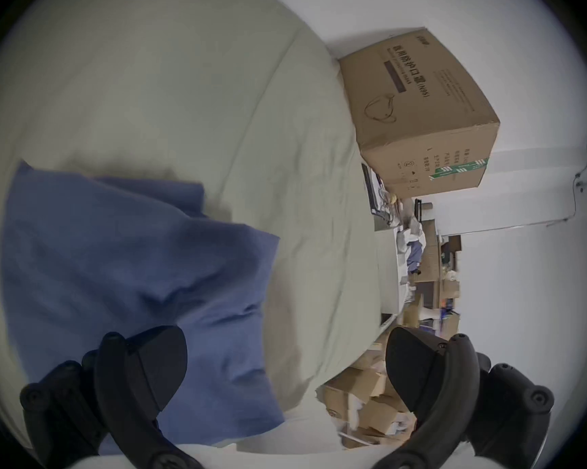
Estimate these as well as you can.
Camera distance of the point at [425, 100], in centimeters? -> 42.8cm
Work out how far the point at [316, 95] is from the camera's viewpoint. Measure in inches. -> 15.1in
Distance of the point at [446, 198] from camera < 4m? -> yes
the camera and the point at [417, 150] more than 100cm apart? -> no
